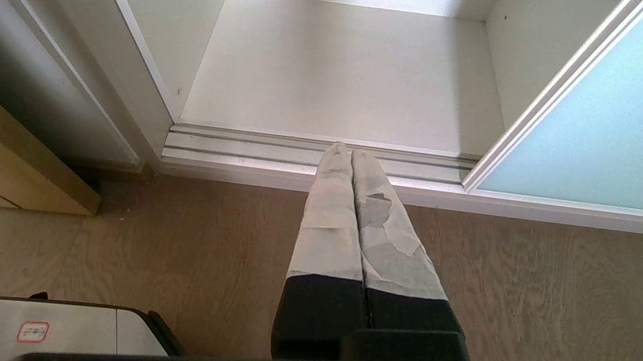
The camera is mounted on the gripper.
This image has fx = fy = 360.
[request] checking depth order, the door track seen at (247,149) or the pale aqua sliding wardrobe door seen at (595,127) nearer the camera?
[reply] the pale aqua sliding wardrobe door
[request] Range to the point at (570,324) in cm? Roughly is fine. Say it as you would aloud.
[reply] seventy-one centimetres
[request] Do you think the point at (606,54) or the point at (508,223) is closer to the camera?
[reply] the point at (606,54)
